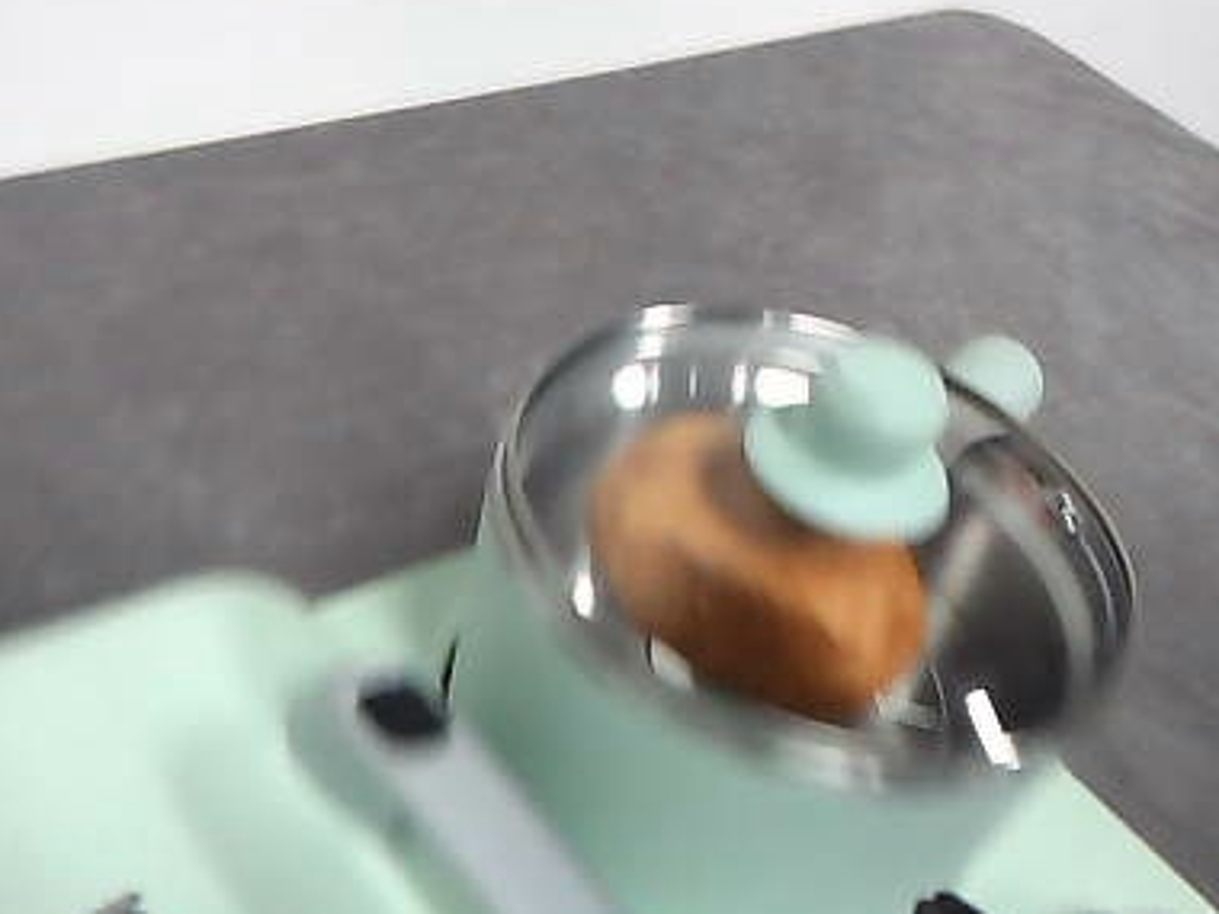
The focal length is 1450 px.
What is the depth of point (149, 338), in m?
0.570
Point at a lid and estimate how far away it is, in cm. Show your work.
Location: (733, 434)
Endpoints: (502, 512), (1129, 585)
Size in pixels = √((1129 − 502)² + (585 − 512)²) = 631 px
Actual size ≈ 15.7 cm
Depth = focal length × actual size ÷ size in pixels = 1450 × 15.7 ÷ 631 = 36.1 cm
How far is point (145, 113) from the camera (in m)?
0.649
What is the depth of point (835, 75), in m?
0.856
